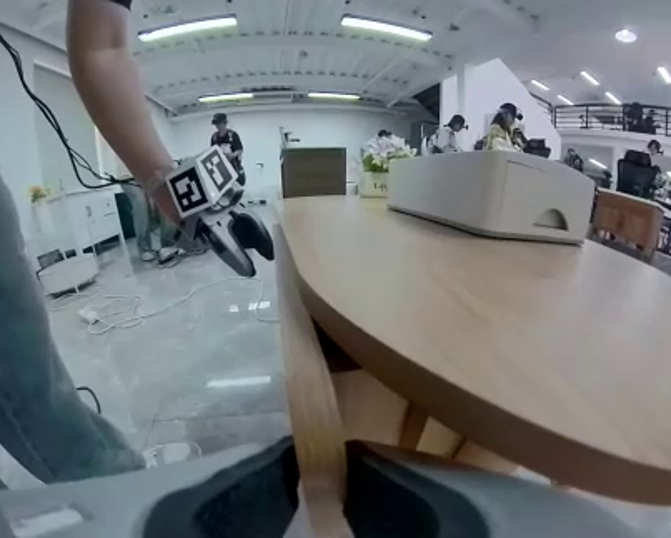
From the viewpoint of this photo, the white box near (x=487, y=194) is 235 millimeters away.
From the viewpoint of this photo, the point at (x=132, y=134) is 287 millimeters away.
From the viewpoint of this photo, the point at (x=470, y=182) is 256 millimeters away.
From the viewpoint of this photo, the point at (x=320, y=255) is 170 millimeters away.
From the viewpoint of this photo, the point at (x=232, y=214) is 393 millimeters away.
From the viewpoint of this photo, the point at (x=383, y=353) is 83 millimeters away.
